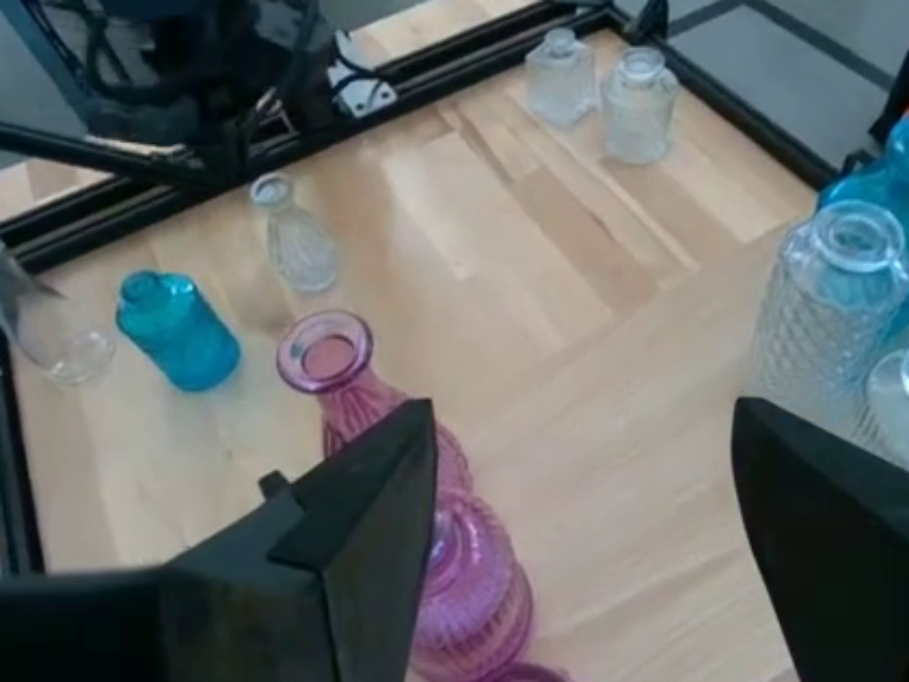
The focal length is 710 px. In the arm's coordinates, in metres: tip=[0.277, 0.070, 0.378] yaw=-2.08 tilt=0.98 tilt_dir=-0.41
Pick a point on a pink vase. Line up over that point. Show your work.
Pink vase: at (327, 346)
Going straight down, the gripper lands at: (633, 671)
Offset right in the picture ≈ -0.099 m
Offset up in the picture ≈ 0.088 m
Picture right, in the arm's axes = (cos(yaw), sin(yaw)) = (cos(-2.08), sin(-2.08)) = (-0.487, -0.873)
Picture up, in the arm's axes = (-sin(yaw), cos(yaw)) = (0.873, -0.487)
Move = offset right × picture right + offset up × picture up = -0.099 × (-0.487, -0.873) + 0.088 × (0.873, -0.487) = (0.125, 0.044) m
Target = tip + move = (0.277, 0.070) + (0.125, 0.044) = (0.402, 0.114) m
Distance to move = √(0.125² + 0.044²) = 0.133 m
Already lined up (within 0.02 m)? 0.133 ≥ 0.02, so no
